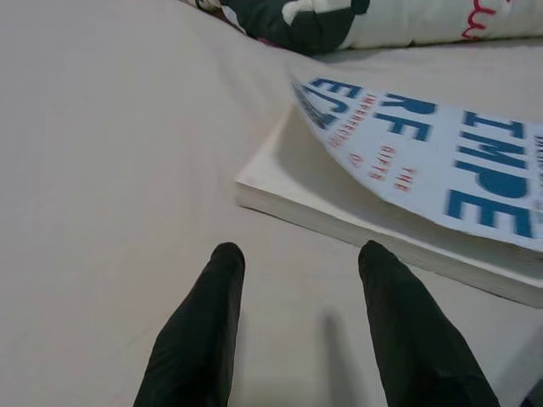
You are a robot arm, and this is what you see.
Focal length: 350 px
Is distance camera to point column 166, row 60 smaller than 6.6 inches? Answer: No
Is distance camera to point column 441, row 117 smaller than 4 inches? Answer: No
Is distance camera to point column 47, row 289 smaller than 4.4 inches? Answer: No
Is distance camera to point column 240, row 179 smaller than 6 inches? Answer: No
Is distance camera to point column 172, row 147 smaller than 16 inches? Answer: Yes
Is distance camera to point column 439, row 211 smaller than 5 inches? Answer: No
